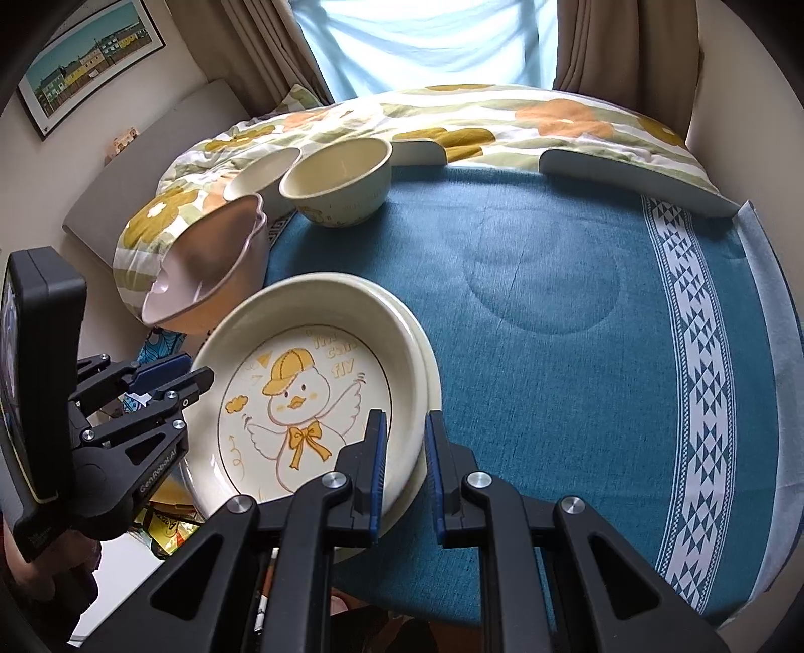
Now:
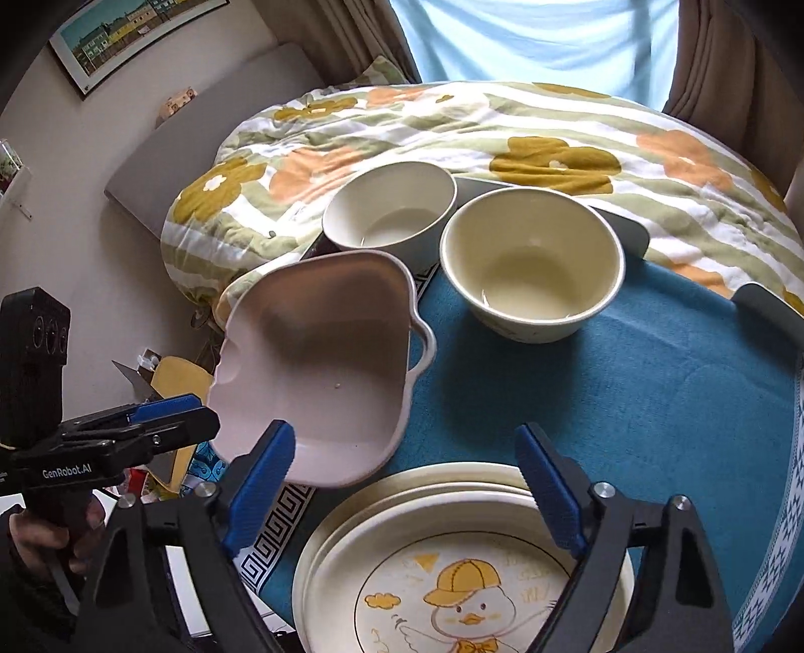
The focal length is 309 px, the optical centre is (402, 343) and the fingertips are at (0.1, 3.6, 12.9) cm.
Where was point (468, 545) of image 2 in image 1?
[291, 339]
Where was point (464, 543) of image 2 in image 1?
[288, 338]
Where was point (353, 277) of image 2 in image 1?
[237, 216]
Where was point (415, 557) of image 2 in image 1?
[257, 358]
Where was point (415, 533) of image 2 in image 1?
[256, 336]
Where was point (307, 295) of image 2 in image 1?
[212, 235]
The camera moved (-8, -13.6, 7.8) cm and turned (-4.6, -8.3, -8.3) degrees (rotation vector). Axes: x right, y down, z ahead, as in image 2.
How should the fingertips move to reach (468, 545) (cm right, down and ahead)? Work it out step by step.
Match in image 1: (291, 339)
Lens distortion: too large to triangulate
Depth ≈ 13.6 cm
Right of the camera ≈ 3.5 cm
Down from the camera ≈ 10.7 cm
Offset = (right, down, depth) - fingertips = (3.5, 10.7, 13.6) - (0.1, 3.6, 12.9) = (3.4, 7.1, 0.7) cm
Between the fingers? no
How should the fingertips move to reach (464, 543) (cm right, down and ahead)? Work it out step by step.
Match in image 1: (288, 338)
Lens distortion: too large to triangulate
Depth ≈ 13.6 cm
Right of the camera ≈ 3.2 cm
Down from the camera ≈ 10.6 cm
Offset = (right, down, depth) - fingertips = (3.2, 10.6, 13.6) - (0.1, 3.6, 12.9) = (3.1, 7.0, 0.7) cm
Between the fingers? no
